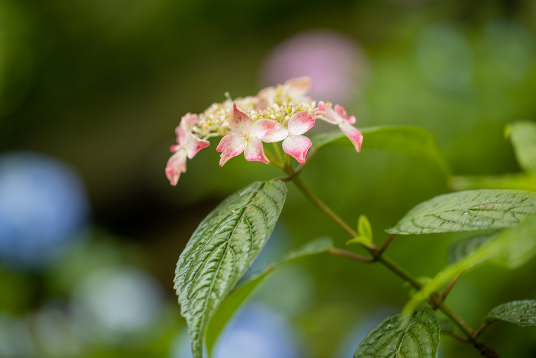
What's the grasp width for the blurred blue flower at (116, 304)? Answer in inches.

3.7 in

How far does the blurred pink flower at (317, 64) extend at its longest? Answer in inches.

4.5 in

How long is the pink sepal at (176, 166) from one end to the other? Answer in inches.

0.6 in

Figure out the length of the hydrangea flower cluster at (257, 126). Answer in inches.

2.7 in

